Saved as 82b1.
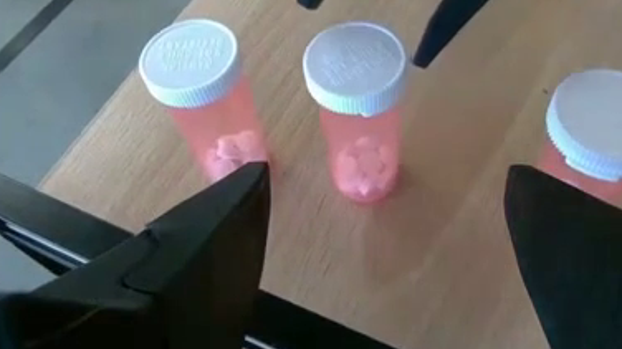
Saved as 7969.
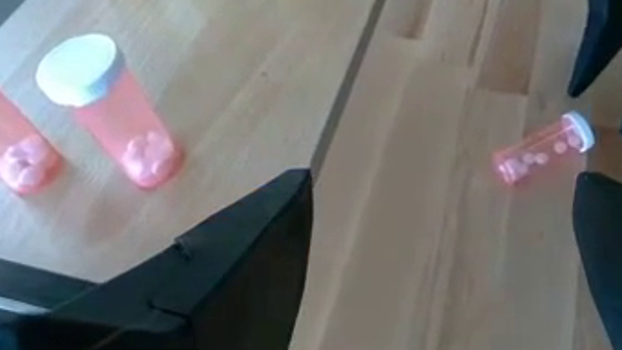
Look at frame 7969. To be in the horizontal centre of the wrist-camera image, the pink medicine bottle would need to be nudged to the left.
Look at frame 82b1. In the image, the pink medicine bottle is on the left.
